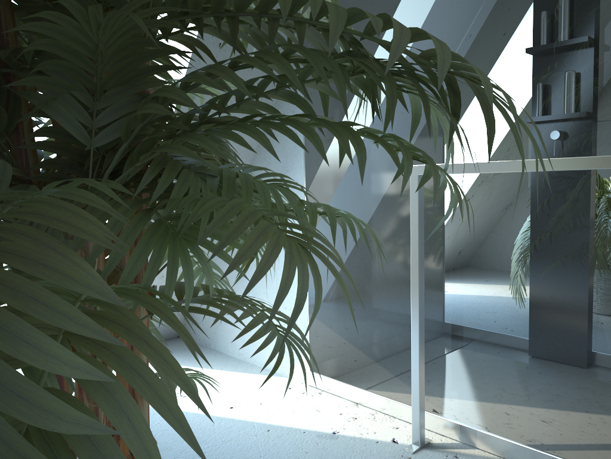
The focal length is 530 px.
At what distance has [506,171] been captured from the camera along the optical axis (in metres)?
1.35

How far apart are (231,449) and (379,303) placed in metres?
0.68

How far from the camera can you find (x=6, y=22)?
60 cm

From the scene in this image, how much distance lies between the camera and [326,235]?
2014mm

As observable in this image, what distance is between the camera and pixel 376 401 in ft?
6.19

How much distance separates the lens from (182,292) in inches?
27.4

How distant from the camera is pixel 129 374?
29cm

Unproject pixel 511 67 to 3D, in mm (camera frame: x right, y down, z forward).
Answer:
(563, -442, 1449)

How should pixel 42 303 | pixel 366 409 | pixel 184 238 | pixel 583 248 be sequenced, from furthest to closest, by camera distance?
pixel 366 409 → pixel 583 248 → pixel 184 238 → pixel 42 303

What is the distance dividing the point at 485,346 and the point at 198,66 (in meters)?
1.32

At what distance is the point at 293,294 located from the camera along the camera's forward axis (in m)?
2.17

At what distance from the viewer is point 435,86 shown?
20.5 inches

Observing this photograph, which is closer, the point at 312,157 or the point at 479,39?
the point at 479,39

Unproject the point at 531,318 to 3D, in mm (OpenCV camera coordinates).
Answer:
(625, 246, 1461)

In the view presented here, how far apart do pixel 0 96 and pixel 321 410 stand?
1.60 metres

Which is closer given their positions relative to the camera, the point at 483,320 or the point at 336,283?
the point at 483,320

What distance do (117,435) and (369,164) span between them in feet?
4.40

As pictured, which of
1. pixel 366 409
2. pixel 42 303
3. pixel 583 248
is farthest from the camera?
pixel 366 409

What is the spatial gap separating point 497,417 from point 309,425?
610 mm

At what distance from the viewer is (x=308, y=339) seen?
7.00 feet

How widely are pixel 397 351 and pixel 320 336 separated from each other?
372 millimetres

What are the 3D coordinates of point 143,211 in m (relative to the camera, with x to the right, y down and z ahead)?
(-0.16, -0.02, 0.52)

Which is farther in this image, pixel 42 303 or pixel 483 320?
pixel 483 320
